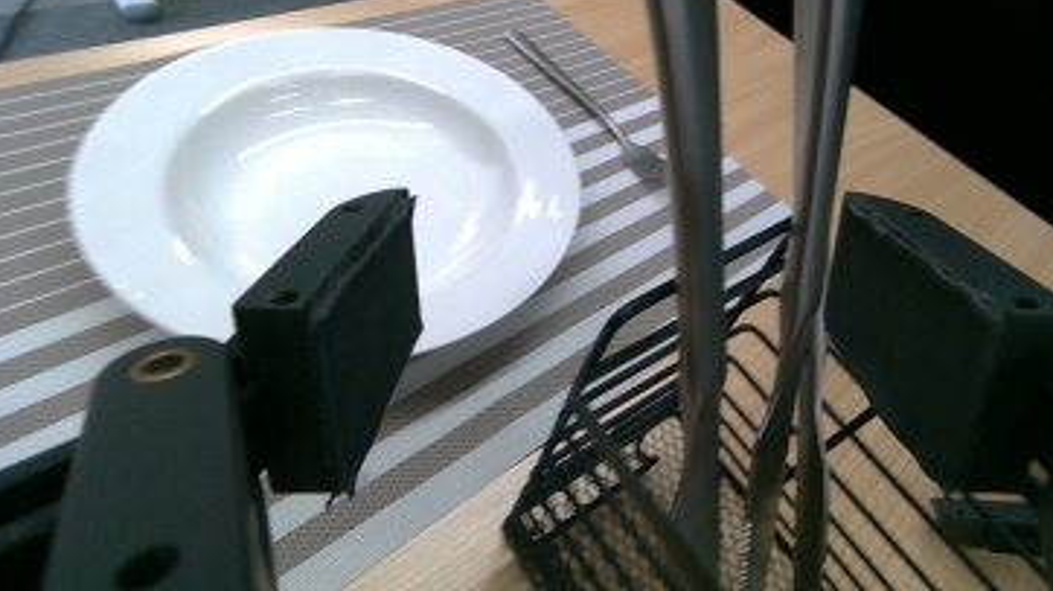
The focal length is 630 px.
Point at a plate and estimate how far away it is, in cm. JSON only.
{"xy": [292, 120], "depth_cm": 32.2}
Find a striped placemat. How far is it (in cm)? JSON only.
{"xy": [466, 423], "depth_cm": 25.3}
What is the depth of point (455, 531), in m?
0.226
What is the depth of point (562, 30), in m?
0.465
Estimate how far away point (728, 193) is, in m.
0.381
